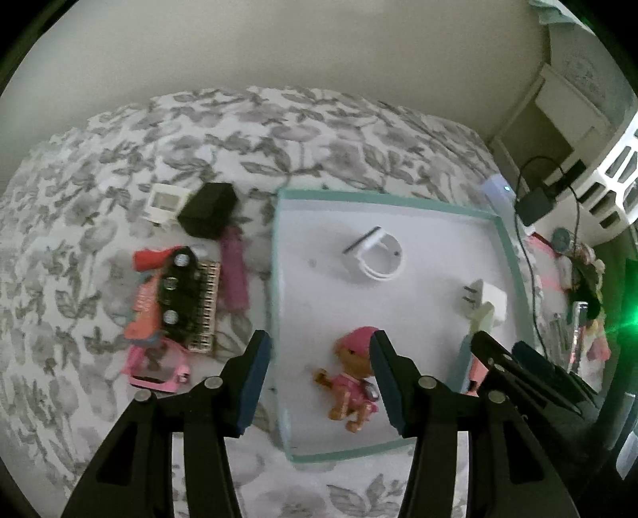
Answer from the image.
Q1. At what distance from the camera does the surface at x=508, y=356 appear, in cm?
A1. 11.5 cm

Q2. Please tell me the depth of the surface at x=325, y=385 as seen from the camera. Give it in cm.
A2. 18.2 cm

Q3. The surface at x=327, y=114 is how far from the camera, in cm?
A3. 32.5 cm

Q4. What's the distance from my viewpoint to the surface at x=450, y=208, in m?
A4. 0.254 m

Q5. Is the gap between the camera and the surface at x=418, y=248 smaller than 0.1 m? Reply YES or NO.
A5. NO

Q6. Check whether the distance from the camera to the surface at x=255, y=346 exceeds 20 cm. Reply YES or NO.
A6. NO

